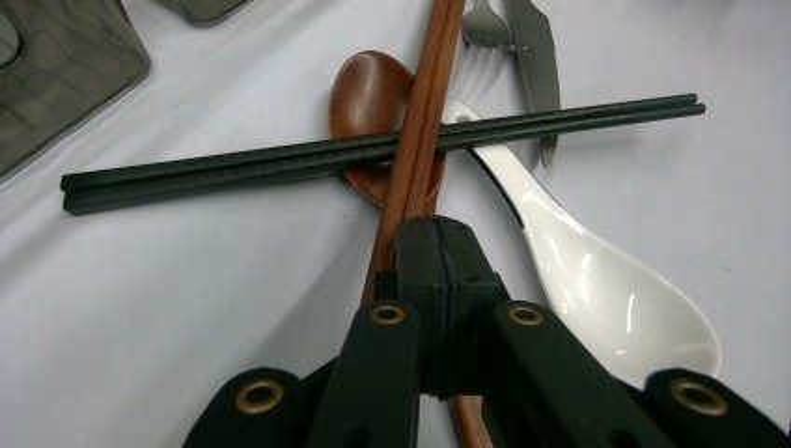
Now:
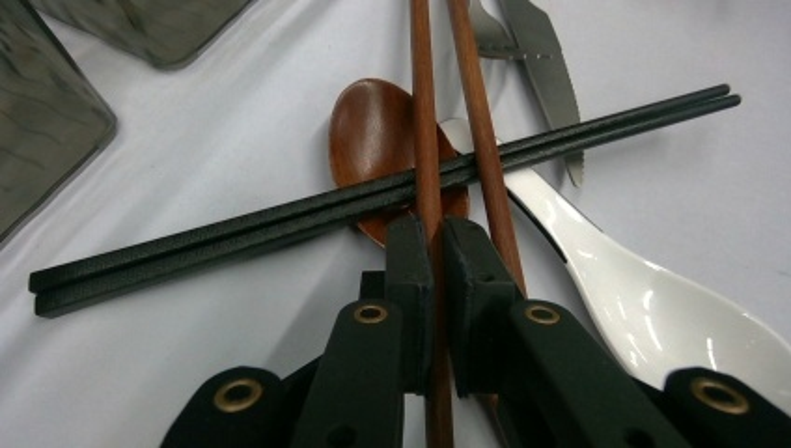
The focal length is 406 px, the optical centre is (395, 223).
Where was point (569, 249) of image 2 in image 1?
[530, 220]
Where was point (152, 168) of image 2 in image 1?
[175, 107]
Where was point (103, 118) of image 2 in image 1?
[139, 59]
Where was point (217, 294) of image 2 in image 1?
[216, 216]
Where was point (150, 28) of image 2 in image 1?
out of view
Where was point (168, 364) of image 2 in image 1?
[167, 267]
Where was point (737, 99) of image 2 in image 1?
[703, 108]
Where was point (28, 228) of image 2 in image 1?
[65, 142]
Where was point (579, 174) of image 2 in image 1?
[550, 157]
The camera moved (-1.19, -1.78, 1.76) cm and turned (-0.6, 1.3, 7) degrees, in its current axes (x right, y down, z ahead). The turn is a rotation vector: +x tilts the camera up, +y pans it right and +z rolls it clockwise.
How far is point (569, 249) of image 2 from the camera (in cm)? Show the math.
Match in image 1: (530, 220)
Lens distortion: small
With the camera's turn undone = (530, 220) rotated by (0.6, -1.3, -7) degrees = (518, 200)
Shift in x = 518 - 569 = -51 px
Pixels from centre = 518 - 395 = 123 px
Depth = (focal length · move right - pixels from centre · move ahead) / shift = (406 · (-1.19) - 123 · 1.76) / (-51) = (-483.14 - 216.48) / (-51) = -699.62 / (-51) = 13.7 cm
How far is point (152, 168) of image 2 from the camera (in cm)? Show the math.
Match in image 1: (175, 107)
Lens distortion: small
With the camera's turn undone = (175, 107) rotated by (0.6, -1.3, -7) degrees = (149, 130)
Shift in y = 130 - 168 = -38 px
Pixels from centre = 130 - 223 = -93 px
Depth = (focal length · move down - pixels from centre · move ahead) / shift = (406 · (-1.78) - (-93) · 1.76) / (-38) = (-722.68 - (-163.68)) / (-38) = -559 / (-38) = 14.7 cm
